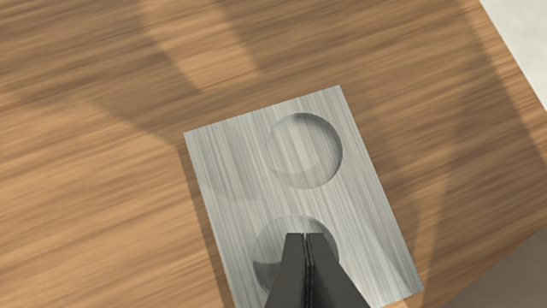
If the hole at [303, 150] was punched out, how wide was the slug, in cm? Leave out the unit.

4

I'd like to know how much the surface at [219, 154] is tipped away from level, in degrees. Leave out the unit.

0

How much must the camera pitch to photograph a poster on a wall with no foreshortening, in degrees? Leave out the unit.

77

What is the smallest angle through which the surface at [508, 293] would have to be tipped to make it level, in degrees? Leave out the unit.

90

